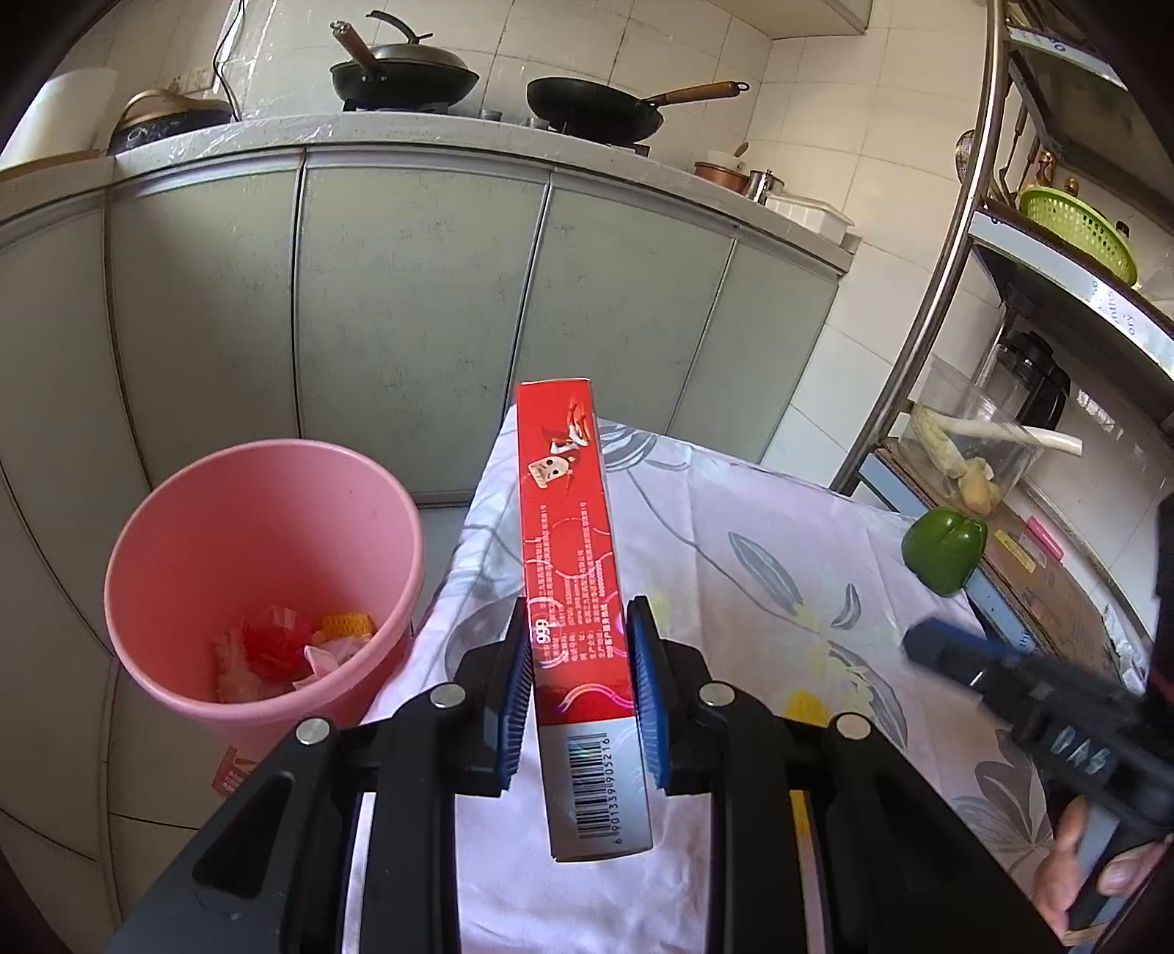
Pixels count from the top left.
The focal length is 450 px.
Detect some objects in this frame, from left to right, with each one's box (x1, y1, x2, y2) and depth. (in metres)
- pink trash bin: [105, 440, 423, 759], 0.330 m
- copper pot: [693, 162, 749, 194], 1.014 m
- white plastic container: [766, 194, 854, 245], 0.776 m
- green bell pepper: [902, 507, 988, 596], 0.345 m

